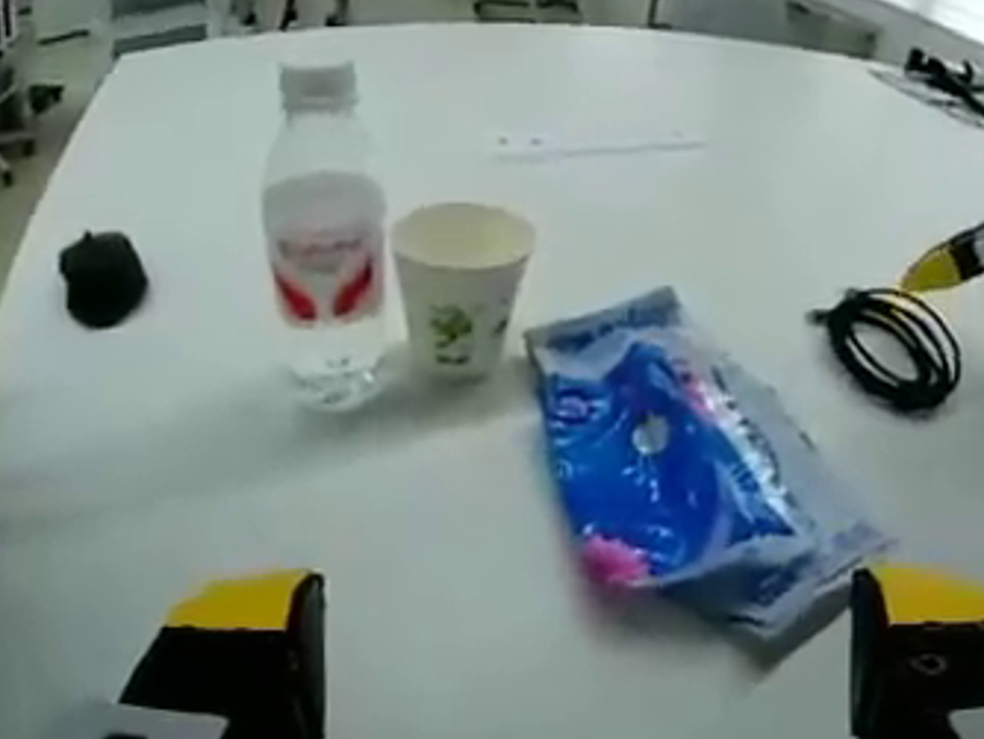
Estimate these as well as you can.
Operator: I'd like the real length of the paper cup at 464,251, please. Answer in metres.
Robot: It comes to about 0.095 m.
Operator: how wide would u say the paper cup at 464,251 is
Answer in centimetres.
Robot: Best guess: 5.8 cm.
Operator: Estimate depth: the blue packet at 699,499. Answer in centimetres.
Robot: Estimated at 26.5 cm.
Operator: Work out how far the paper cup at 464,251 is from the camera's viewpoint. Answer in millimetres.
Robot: The paper cup at 464,251 sits about 314 mm away.
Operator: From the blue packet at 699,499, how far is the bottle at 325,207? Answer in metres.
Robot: Straight line: 0.204 m.
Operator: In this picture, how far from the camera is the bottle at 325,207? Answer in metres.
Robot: The bottle at 325,207 sits about 0.241 m away.
